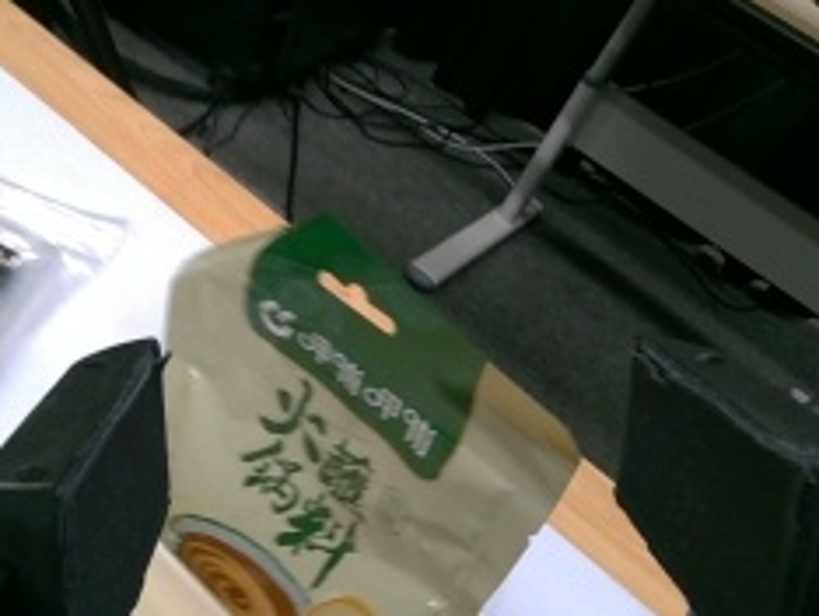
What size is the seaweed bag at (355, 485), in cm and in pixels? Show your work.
Actual size ≈ 12.5 cm
Edge pixels: (169, 314), (480, 601)
Apparent size = √((480 − 169)² + (601 − 314)²) = 423 px
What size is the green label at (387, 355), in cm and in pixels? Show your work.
Actual size ≈ 6.9 cm
Edge pixels: (265, 248), (464, 424)
Apparent size = √((464 − 265)² + (424 − 248)²) = 266 px
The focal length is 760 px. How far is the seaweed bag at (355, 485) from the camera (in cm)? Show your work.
Depth = focal length × actual size ÷ apparent size = 760 × 12.5 ÷ 423 = 22.5 cm
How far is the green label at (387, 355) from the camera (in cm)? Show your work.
Depth = focal length × actual size ÷ apparent size = 760 × 6.9 ÷ 266 = 19.7 cm
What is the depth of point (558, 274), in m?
1.715
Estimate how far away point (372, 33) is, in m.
2.016
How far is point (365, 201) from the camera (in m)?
1.660
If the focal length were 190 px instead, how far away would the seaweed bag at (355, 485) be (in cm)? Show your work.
Depth = focal length × actual size ÷ apparent size = 190 × 12.5 ÷ 423 = 5.6 cm
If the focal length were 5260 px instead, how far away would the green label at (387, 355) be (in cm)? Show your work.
Depth = focal length × actual size ÷ apparent size = 5260 × 6.9 ÷ 266 = 136.4 cm
